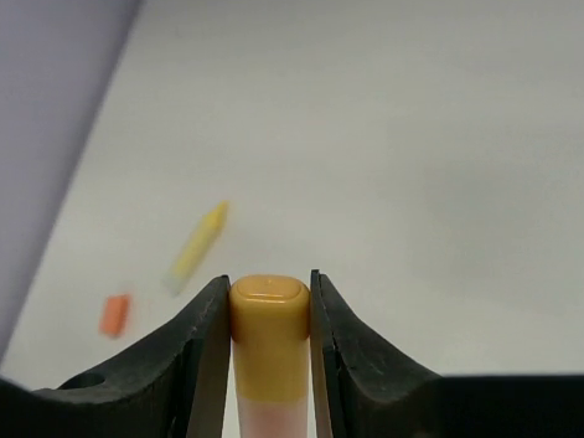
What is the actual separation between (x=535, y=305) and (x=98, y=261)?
1.537 feet

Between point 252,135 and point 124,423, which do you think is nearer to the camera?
point 124,423

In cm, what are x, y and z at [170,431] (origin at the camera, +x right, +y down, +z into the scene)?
(-1.7, 3.0, 7.0)

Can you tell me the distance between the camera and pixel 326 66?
451mm

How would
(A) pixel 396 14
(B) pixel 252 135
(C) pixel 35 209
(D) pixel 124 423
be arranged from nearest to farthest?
(D) pixel 124 423, (A) pixel 396 14, (B) pixel 252 135, (C) pixel 35 209

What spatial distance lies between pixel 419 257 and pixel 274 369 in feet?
0.723

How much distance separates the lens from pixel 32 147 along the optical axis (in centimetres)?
65.7

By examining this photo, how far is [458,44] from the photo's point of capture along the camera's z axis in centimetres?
37.6

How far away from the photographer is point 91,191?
630 millimetres

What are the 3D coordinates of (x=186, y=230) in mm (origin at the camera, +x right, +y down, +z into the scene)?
(-107, 11, 497)

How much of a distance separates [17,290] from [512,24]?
0.664m

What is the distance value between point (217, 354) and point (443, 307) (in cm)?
24.4

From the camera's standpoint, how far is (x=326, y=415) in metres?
0.080

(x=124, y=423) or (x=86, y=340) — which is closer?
(x=124, y=423)

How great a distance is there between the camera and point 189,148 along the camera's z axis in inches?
21.12

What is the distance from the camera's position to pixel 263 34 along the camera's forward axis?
52.0cm

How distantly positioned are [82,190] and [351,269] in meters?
0.430

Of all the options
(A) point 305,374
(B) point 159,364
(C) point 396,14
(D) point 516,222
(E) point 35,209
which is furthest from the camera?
(E) point 35,209

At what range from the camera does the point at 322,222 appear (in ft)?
1.314

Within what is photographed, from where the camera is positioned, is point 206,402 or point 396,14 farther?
point 396,14

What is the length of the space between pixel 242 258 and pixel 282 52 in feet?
0.695

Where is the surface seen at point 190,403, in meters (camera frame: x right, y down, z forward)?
(-0.017, 0.031, 0.081)

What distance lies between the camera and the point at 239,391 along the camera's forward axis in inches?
5.98
